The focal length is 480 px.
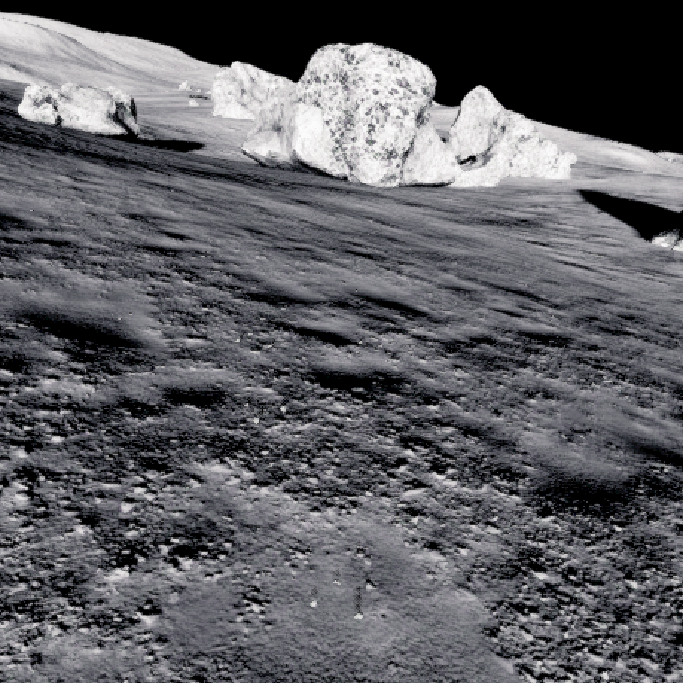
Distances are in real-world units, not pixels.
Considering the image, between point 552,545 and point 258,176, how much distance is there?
65.7ft

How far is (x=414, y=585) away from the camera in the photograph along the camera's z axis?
2.48 m

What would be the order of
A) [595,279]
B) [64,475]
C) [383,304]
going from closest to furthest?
[64,475]
[383,304]
[595,279]

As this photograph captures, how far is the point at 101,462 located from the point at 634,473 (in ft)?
13.5

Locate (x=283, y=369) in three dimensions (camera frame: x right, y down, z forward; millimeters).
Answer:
(-527, 257, 4423)

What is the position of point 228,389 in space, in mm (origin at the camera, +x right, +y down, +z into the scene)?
(-908, 382, 3903)

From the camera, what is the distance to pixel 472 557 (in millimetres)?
2744

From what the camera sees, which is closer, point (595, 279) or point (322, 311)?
point (322, 311)

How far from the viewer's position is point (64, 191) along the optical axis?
364 inches

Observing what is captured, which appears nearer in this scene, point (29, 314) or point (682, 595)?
point (682, 595)

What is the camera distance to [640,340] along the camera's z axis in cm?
852

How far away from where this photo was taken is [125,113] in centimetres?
2954

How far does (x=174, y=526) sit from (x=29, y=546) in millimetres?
629

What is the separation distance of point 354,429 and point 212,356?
153 centimetres

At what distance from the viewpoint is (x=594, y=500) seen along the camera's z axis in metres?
3.52

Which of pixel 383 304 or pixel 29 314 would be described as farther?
pixel 383 304

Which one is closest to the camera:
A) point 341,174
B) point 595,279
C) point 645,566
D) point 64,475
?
point 64,475

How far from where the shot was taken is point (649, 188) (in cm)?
3734

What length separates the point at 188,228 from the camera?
8666 mm

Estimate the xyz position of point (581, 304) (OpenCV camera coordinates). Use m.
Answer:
(5.24, -0.82, 10.18)

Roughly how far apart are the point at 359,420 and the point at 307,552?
146cm

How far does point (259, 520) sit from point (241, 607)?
1.78 feet

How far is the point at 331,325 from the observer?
5750mm
